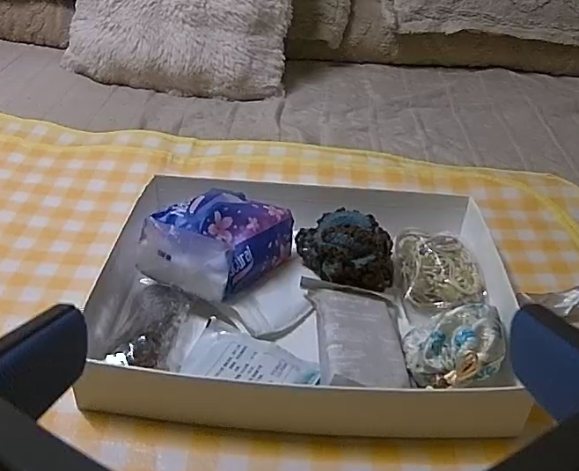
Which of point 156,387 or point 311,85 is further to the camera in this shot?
point 311,85

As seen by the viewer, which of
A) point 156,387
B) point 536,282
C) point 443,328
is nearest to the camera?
point 156,387

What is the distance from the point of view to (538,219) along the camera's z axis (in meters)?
0.697

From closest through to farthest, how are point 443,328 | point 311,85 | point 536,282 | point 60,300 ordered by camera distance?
point 443,328 < point 60,300 < point 536,282 < point 311,85

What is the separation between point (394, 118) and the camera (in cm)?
92.3

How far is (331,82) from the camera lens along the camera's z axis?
1.039 m

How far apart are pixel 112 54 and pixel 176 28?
114 mm

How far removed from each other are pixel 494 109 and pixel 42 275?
71.0 centimetres

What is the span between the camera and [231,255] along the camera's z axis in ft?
1.707

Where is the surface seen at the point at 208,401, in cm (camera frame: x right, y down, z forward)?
(-5.4, 11.1, 42.3)

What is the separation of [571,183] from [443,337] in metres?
0.389

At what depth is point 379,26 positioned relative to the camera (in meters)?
1.081

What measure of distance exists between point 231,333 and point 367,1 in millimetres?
773

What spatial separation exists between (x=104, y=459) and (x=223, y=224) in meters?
0.217

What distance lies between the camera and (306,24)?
3.471 feet

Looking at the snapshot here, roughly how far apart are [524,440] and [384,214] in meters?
0.285

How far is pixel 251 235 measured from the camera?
0.545m

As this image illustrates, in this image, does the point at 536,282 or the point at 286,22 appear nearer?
the point at 536,282

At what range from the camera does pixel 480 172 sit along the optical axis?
78.6 centimetres

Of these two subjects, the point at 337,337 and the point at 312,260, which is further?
the point at 312,260

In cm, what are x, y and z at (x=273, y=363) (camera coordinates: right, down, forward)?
(-1.2, 9.6, 48.5)

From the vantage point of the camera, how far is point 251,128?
2.819ft

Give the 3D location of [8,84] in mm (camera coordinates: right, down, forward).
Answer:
(-440, -223, 934)
